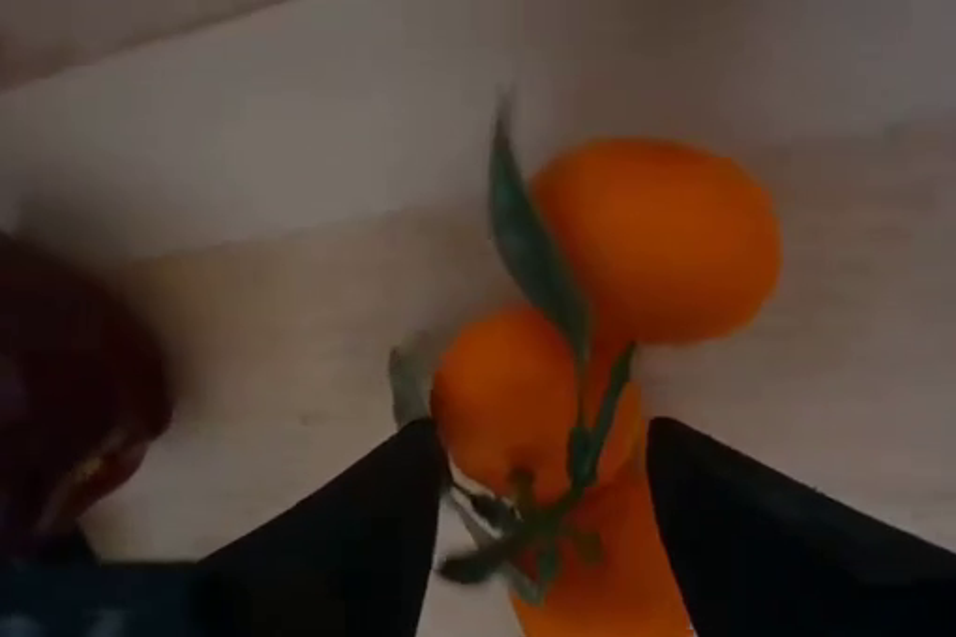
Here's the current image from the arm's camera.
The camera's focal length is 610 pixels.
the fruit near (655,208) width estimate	3.1 centimetres
